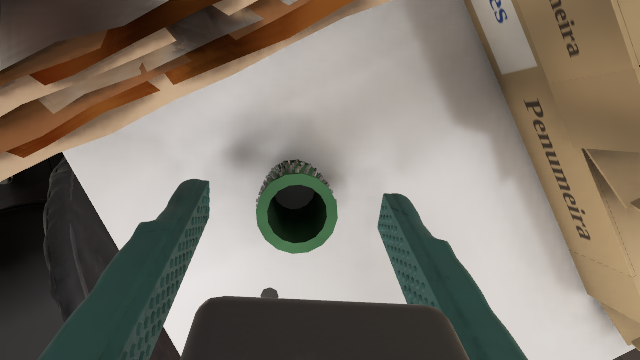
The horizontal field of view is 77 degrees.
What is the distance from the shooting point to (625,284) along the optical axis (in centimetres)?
19.1

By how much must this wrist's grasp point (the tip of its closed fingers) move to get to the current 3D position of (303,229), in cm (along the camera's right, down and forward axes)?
(0.3, 1.0, -0.2)

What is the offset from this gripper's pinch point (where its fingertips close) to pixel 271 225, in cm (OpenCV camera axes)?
(-0.8, 0.7, -1.8)

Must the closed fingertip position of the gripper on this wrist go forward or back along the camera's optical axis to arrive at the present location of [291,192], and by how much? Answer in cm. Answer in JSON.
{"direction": "forward", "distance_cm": 4.0}

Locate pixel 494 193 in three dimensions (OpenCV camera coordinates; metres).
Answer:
(0.094, 0.007, 0.217)

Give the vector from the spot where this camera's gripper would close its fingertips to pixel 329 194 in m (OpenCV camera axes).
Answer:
(0.013, -0.005, -0.022)

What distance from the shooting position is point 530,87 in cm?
18.6

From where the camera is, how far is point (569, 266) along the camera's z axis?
0.744ft

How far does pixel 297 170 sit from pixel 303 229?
0.028 metres

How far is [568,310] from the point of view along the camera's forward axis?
9.06 inches

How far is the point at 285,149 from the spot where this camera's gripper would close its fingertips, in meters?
0.045

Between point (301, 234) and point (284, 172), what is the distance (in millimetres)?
26

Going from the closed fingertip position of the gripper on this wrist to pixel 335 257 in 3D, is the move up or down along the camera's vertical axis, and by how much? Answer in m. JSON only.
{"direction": "down", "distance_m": 0.031}

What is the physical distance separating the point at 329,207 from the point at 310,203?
5.7 centimetres

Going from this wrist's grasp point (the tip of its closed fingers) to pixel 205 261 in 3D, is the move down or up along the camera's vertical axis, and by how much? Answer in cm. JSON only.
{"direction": "down", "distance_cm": 3.2}

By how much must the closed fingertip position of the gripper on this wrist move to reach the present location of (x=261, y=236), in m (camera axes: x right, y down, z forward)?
(-0.021, 0.019, 0.041)

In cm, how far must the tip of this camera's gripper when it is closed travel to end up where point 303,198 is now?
4.1

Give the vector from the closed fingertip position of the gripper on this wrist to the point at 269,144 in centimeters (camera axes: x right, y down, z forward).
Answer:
(-1.6, -2.8, 3.6)

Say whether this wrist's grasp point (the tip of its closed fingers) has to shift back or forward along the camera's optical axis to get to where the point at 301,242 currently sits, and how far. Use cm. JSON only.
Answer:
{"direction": "back", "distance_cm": 2.0}

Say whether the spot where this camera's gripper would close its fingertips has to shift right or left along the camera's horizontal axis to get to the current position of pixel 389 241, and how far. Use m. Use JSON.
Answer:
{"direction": "right", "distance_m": 0.036}
